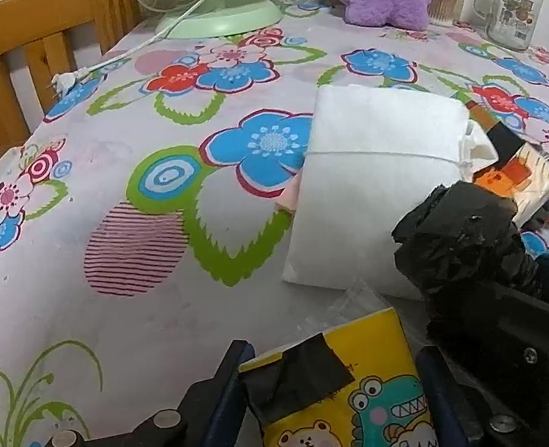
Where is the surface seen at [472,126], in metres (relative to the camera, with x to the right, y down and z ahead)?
(0.081, -0.042, 0.132)

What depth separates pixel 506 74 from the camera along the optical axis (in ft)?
1.105

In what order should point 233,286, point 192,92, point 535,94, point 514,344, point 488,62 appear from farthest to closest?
point 488,62 > point 535,94 > point 192,92 > point 233,286 > point 514,344

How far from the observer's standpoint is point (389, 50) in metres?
0.356

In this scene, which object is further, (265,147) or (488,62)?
(488,62)

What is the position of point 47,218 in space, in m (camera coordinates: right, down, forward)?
(-0.136, -0.006, 0.187)

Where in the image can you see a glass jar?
[515, 2]

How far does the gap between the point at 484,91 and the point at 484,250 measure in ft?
0.902

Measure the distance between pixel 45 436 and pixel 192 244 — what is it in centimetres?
10.9

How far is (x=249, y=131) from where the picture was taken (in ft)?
0.768

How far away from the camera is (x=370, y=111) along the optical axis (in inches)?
5.63

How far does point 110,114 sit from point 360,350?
0.265 metres

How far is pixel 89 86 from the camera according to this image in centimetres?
31.6

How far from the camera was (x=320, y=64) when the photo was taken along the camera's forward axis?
1.041 ft

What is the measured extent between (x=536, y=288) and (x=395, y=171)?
0.225 ft

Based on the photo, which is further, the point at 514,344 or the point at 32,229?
the point at 32,229

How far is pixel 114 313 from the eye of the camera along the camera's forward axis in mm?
144

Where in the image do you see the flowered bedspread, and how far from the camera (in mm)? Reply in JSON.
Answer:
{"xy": [92, 198], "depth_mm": 196}

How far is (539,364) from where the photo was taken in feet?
0.216
